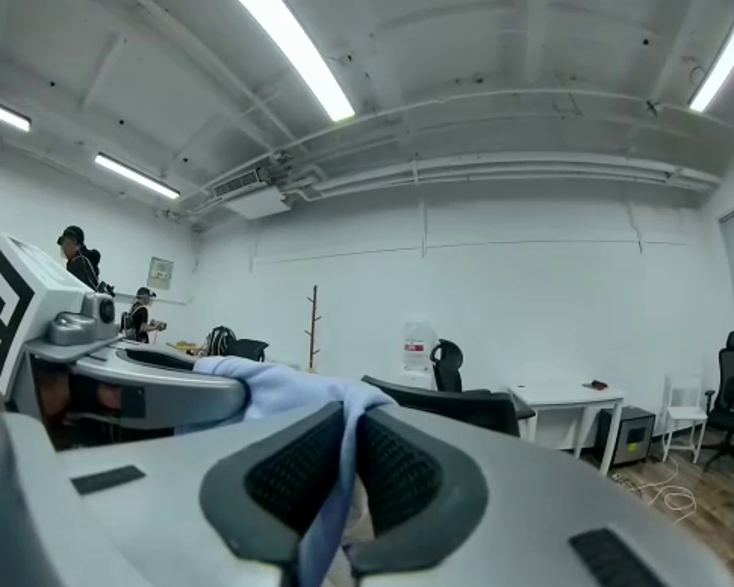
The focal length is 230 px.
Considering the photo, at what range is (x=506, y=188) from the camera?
210.6 centimetres

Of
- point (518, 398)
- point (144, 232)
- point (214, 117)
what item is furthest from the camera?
point (144, 232)

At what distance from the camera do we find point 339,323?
8.120ft

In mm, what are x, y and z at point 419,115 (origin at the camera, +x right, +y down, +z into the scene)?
(588, -1892, 2032)

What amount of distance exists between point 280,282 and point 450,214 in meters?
2.205

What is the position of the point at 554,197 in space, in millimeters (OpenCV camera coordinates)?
(1972, -980, 1906)

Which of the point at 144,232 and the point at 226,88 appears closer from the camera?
the point at 226,88

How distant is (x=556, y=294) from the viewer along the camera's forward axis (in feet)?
5.887

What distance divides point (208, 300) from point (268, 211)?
190.0 centimetres

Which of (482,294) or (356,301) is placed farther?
(356,301)

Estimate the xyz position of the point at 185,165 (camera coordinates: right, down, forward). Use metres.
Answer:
(-2.577, -1.822, 2.423)

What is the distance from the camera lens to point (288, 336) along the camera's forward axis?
2.666m

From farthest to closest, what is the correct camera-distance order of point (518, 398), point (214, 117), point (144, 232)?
point (144, 232)
point (214, 117)
point (518, 398)

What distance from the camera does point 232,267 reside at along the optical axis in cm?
325.1

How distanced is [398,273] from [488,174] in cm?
130.0

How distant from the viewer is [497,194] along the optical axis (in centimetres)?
213.2

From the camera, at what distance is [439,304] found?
2166 millimetres

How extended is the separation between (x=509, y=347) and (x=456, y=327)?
0.520 m

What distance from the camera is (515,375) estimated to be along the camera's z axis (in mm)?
1820

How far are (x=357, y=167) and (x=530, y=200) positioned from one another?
6.289 feet

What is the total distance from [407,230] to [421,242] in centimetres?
21.0

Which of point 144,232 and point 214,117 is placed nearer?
point 214,117

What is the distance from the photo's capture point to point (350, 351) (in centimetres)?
238.0
